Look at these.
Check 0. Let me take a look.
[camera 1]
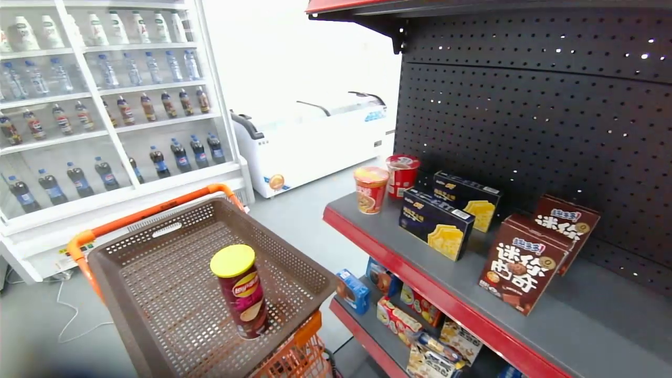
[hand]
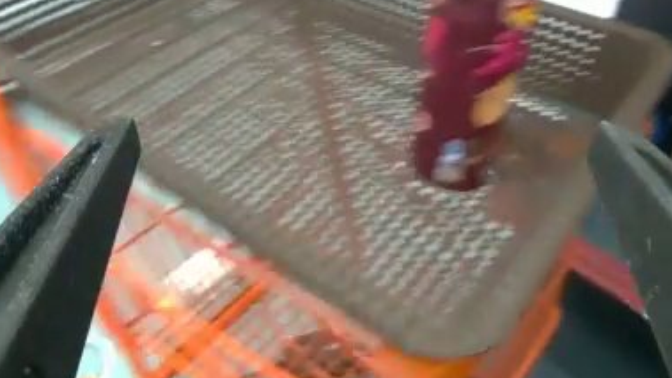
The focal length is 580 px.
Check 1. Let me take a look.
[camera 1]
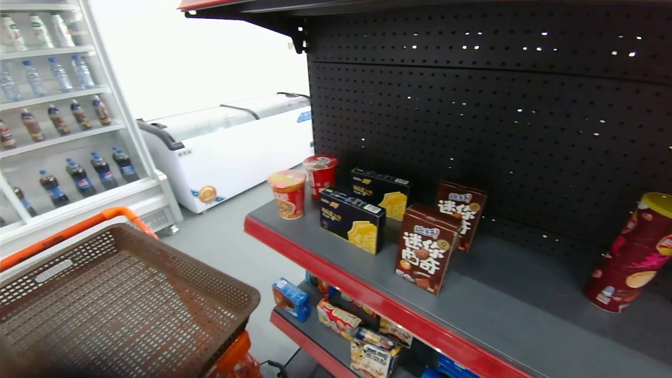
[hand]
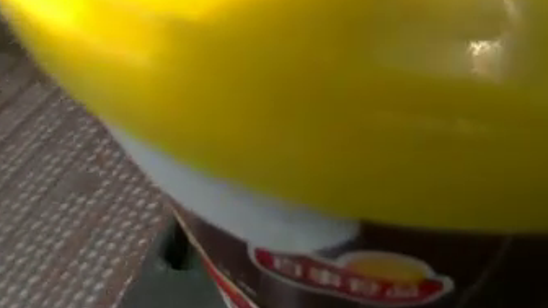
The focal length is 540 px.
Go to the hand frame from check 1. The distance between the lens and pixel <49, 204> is 19.4 inches.
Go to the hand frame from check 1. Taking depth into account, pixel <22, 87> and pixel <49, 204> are 6.4 inches apart.
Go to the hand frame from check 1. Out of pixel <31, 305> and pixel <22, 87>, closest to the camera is pixel <31, 305>.
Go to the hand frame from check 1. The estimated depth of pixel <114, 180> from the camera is 19.7 inches.
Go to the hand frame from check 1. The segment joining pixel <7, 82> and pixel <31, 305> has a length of 10.5 inches.
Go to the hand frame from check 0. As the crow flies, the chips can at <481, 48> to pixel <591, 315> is 35.4 inches.
